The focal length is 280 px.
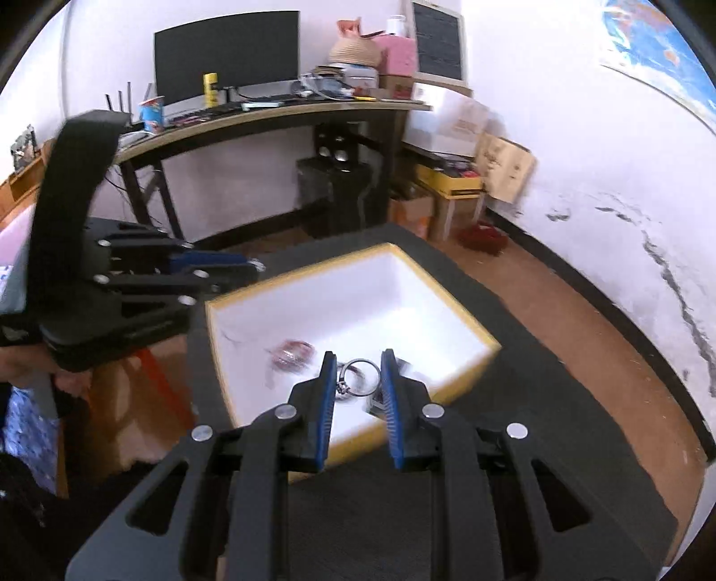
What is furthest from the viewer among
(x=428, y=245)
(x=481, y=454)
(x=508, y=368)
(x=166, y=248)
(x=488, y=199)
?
(x=488, y=199)

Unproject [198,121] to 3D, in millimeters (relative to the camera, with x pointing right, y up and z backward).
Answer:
(-446, 472, -548)

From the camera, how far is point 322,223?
1.27 m

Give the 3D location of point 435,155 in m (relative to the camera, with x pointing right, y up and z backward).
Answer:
(0.358, 0.649, -1.146)

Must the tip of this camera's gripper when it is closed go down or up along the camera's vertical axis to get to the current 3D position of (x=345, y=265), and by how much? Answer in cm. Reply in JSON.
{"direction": "up", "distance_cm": 7.8}

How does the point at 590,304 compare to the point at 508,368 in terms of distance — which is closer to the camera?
the point at 508,368

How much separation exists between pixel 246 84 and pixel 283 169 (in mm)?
516

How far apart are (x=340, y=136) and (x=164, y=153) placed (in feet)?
2.28

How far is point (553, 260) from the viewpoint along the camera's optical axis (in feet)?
4.26

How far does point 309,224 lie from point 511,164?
1148 mm

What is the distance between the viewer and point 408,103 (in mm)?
767

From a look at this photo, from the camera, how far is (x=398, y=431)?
0.08 metres

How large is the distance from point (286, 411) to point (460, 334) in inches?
12.58

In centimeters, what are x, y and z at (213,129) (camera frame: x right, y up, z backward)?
(-38.3, 42.8, -54.9)

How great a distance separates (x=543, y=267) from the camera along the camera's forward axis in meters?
1.35

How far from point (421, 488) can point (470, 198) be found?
137.6cm

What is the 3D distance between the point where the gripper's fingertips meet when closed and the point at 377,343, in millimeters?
305

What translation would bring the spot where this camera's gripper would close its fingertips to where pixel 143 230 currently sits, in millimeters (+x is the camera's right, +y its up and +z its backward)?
(-154, 80, -16)

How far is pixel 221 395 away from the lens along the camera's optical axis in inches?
13.77

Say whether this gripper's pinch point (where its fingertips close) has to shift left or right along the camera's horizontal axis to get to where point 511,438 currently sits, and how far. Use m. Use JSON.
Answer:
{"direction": "right", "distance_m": 0.044}

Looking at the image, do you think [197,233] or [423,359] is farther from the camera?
[197,233]

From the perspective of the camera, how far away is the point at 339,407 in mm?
352

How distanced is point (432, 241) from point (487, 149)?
2.142 feet

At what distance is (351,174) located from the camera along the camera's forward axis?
106.7 centimetres

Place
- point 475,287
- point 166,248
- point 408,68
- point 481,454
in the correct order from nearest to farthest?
point 481,454, point 166,248, point 475,287, point 408,68

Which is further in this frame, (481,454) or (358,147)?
(358,147)

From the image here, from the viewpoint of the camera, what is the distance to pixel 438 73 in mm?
1179
